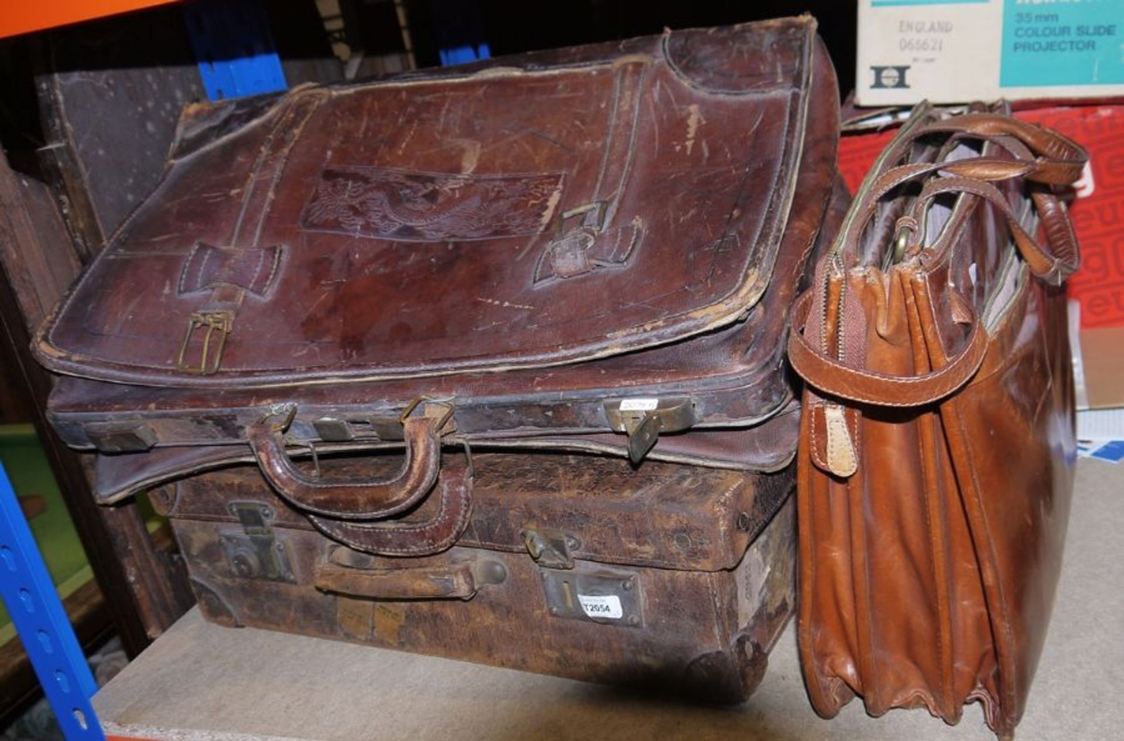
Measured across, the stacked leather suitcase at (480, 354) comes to 0.447 metres.
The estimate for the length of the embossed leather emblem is 0.158 metres.
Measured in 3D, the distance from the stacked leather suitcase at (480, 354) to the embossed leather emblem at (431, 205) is 0.141 metres.
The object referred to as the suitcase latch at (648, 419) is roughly 0.047 metres long.
